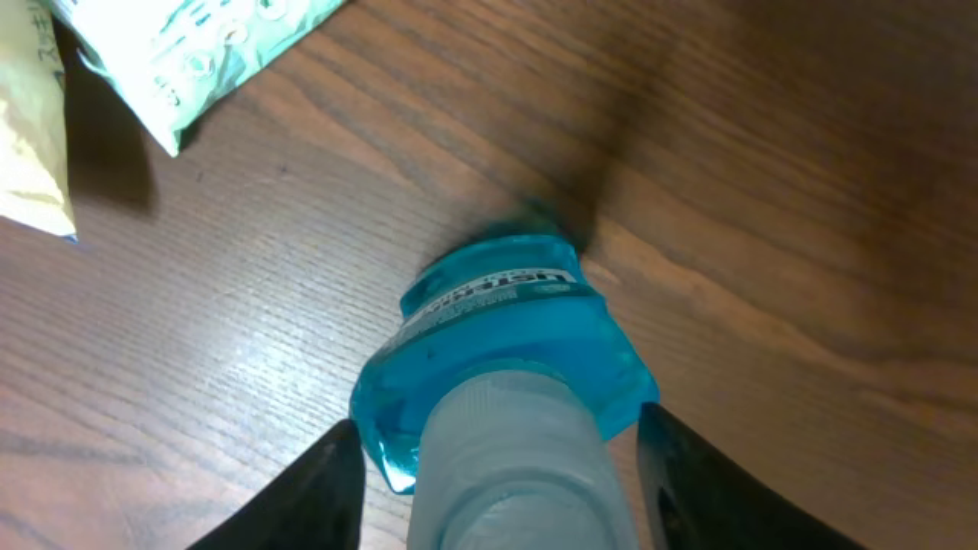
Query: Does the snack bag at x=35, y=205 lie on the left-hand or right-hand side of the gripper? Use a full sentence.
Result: Relative to the end effector, the snack bag at x=35, y=205 falls on the left.
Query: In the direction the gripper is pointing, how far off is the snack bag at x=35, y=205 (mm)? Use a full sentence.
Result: The approach-axis offset between the TCP and the snack bag at x=35, y=205 is 105 millimeters.
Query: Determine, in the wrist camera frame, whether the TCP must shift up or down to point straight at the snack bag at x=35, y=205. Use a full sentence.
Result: To aim directly at the snack bag at x=35, y=205, the end effector must shift, in its own camera frame, up.
